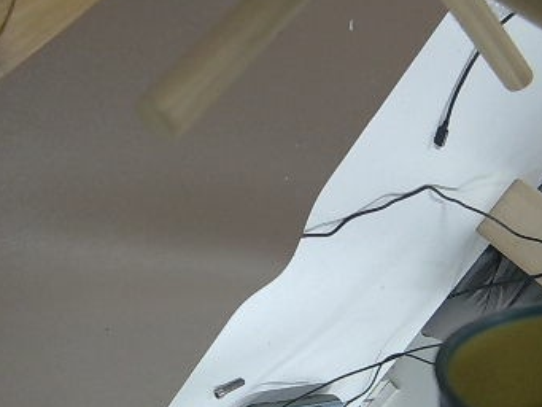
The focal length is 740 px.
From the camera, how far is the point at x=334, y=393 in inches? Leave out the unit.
43.1

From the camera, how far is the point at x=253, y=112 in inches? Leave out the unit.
15.5

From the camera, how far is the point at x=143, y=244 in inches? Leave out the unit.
15.9

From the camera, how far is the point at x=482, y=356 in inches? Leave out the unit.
5.6

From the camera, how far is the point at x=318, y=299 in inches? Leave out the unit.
33.7

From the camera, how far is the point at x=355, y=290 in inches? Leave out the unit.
35.7

